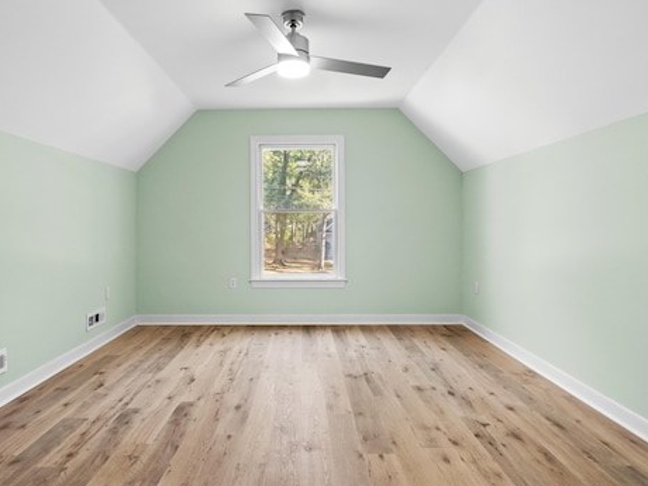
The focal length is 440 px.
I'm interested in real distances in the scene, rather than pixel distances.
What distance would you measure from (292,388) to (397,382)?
2.55 ft

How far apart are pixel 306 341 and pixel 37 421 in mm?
2354

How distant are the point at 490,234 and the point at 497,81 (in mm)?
1705

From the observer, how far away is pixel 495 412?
9.23 ft

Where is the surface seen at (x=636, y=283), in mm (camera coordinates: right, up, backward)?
(1725, -222, -2557)

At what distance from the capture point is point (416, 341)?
174 inches

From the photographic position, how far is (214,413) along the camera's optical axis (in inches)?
106

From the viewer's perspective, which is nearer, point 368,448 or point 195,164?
point 368,448

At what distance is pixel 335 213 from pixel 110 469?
351 centimetres

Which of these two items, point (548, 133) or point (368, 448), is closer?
point (368, 448)

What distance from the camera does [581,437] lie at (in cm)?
250

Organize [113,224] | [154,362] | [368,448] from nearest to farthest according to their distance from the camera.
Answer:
[368,448]
[154,362]
[113,224]

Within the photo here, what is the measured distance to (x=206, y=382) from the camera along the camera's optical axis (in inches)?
127

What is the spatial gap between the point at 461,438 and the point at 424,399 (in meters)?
0.54

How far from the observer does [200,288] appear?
501 centimetres

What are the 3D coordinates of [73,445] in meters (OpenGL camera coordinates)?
(-1.30, -1.05, -2.28)

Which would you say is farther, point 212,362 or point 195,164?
point 195,164

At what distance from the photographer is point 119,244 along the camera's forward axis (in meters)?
4.53

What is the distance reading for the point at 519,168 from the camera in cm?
383

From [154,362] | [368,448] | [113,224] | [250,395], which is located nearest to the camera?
[368,448]

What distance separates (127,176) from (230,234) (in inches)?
50.6

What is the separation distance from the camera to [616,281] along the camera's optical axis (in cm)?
271

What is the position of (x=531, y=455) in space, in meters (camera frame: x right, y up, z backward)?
(1.02, -1.05, -2.29)
